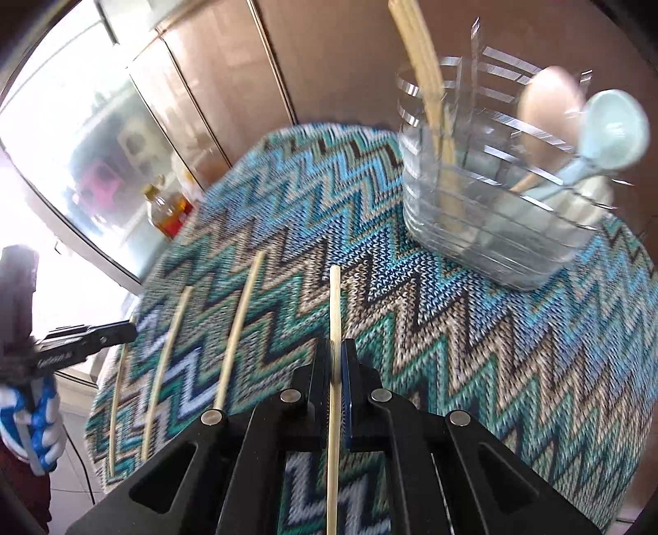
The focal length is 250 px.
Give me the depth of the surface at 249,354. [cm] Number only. 19.4
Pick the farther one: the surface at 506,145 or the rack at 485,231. rack at 485,231
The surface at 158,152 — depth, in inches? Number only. 29.6
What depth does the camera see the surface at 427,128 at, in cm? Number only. 11.5
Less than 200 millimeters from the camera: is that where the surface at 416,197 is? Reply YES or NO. YES.
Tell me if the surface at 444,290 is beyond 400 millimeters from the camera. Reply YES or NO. NO.
